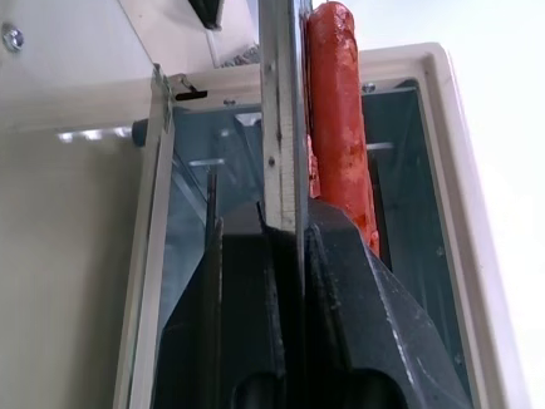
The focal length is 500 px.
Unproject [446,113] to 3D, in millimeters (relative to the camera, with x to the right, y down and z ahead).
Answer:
(89, -47, 259)

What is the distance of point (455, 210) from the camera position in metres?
0.243

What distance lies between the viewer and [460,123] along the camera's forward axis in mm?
257

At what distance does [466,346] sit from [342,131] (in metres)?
0.154

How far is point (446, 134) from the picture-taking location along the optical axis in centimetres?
25.6

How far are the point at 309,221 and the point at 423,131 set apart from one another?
21.7cm

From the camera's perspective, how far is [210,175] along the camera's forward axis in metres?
0.355

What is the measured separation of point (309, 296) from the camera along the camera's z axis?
0.067 metres

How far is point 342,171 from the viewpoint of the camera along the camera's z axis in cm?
11.2

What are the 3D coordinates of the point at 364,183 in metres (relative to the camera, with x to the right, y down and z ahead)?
(0.021, -0.005, 0.116)

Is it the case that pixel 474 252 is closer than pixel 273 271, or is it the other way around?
pixel 273 271

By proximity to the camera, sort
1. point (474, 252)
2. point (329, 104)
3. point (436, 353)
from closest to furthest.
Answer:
point (436, 353)
point (329, 104)
point (474, 252)

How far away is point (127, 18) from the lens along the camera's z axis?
0.352 meters

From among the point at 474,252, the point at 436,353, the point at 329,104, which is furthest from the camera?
the point at 474,252

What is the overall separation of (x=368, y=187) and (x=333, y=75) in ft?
0.090

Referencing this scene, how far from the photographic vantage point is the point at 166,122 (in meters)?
0.276

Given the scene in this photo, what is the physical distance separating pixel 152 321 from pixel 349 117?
0.556 feet

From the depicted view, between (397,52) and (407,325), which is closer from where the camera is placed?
(407,325)

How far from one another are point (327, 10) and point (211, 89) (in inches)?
6.67

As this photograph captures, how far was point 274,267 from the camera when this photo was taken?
71 millimetres

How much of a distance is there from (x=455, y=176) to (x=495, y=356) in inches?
3.31

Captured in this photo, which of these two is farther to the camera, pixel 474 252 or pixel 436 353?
pixel 474 252

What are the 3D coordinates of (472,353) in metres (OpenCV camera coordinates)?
(0.086, 0.064, 0.223)
